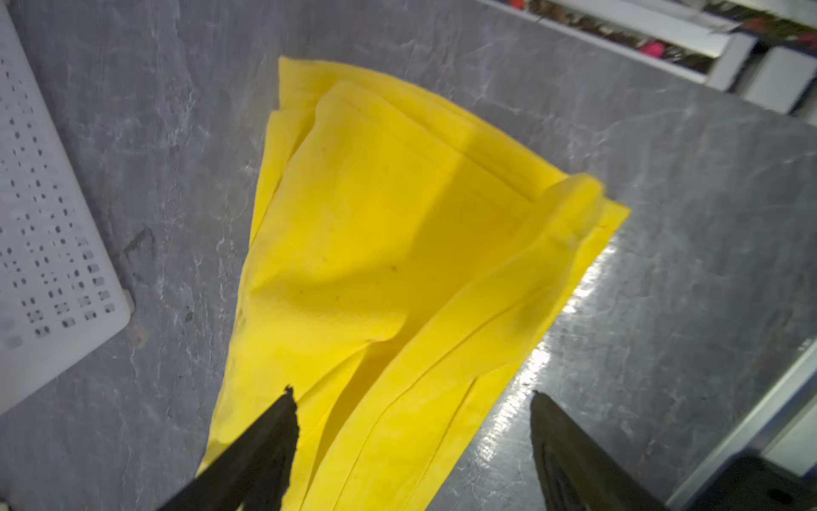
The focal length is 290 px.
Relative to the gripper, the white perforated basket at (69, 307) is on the left.
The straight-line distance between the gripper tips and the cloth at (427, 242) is 97 mm.
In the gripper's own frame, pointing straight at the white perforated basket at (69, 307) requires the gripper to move down.
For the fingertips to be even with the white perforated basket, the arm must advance 101 mm.
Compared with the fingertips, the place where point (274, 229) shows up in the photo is higher.
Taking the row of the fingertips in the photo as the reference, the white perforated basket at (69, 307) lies above it.
